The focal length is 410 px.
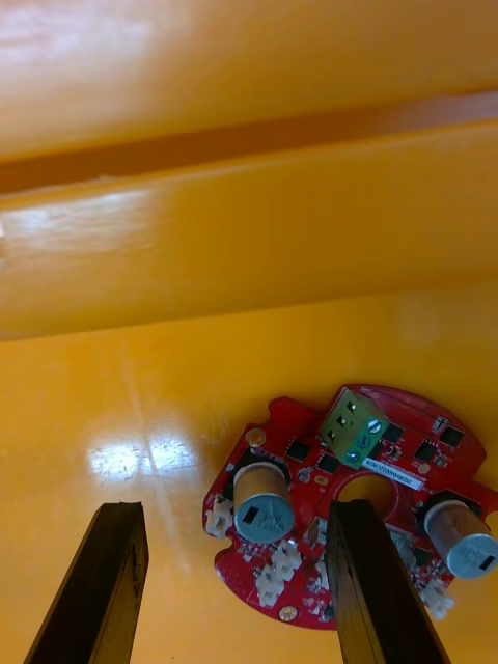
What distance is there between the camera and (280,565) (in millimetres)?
123

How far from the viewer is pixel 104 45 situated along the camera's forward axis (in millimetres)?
87

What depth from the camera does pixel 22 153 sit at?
0.096 meters

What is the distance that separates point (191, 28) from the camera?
8.5cm

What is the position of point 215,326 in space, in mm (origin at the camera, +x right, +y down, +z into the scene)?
(-7, 1, 112)

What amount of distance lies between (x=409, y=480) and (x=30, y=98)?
14.5 cm

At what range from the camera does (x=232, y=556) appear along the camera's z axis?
129mm

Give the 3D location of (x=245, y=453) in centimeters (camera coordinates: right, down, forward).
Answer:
(0.2, 3.9, 11.9)

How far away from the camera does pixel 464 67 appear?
0.088 meters

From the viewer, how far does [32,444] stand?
130 mm

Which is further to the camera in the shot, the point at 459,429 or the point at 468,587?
the point at 468,587

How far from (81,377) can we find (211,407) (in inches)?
1.54

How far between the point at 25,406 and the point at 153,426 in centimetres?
3.9

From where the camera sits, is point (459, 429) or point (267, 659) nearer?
point (459, 429)

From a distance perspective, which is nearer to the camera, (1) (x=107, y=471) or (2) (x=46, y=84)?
(2) (x=46, y=84)

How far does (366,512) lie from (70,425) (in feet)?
0.293

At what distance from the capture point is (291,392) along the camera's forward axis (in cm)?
11.9
